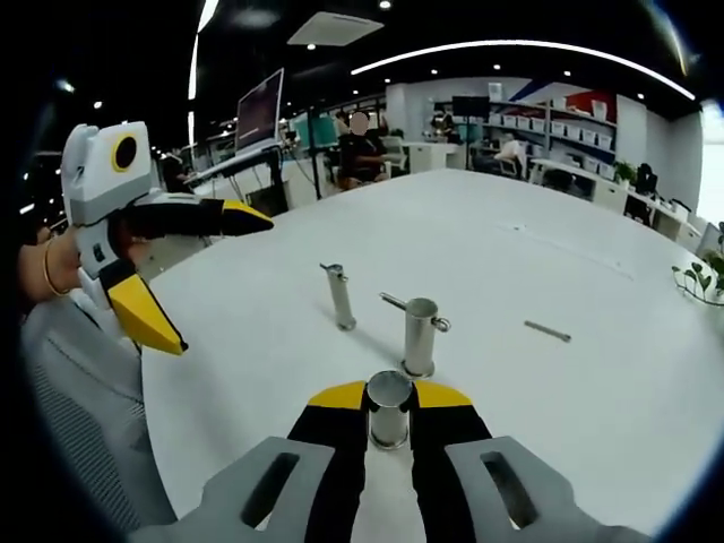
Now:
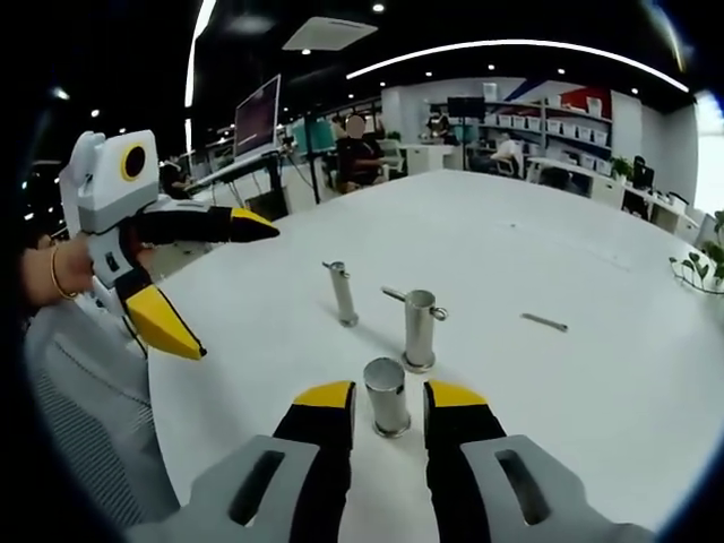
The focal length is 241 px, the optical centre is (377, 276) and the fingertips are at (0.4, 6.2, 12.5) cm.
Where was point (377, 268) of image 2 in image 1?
[376, 270]
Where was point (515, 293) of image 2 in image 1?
[516, 299]
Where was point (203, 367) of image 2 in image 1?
[194, 366]
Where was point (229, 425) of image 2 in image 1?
[223, 427]
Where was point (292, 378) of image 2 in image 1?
[288, 379]
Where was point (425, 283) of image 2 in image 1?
[426, 287]
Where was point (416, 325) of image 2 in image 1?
[417, 335]
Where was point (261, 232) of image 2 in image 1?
[255, 225]
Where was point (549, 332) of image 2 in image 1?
[550, 341]
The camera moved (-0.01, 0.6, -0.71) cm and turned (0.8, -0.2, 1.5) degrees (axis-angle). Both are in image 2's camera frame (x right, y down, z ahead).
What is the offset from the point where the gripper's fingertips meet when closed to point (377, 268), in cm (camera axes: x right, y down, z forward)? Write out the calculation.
Same point in image 1: (376, 270)
Lens distortion: small
Corrected for the turn = (376, 270) rotated by (-0.8, 0.2, -1.5) degrees = (377, 273)
Shift in y = 273 - 268 = 5 px, too small to triangulate
Depth ≈ 30.8 cm
Right of the camera = (x - centre x) * depth / focal length = (377 - 377) * 30.8 / 241 = 0.0 cm
Down from the camera = (y - centre y) * depth / focal length = (268 - 276) * 30.8 / 241 = -1.0 cm
Offset = (right, down, depth) - fingertips = (0.0, -1.0, 30.8) - (0.4, 6.2, 12.5) = (-0.4, -7.2, 18.3) cm
If I closed now, would that point be between the fingertips? no
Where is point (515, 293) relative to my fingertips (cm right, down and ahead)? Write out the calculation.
Same point in image 1: (516, 299)
Lens distortion: too large to triangulate
Depth ≈ 23.7 cm
Right of the camera ≈ 15.4 cm
Down from the camera ≈ 1.9 cm
Offset = (right, down, depth) - fingertips = (15.4, 1.9, 23.7) - (0.4, 6.2, 12.5) = (15.0, -4.3, 11.2) cm
If I closed now, would that point be between the fingertips? no
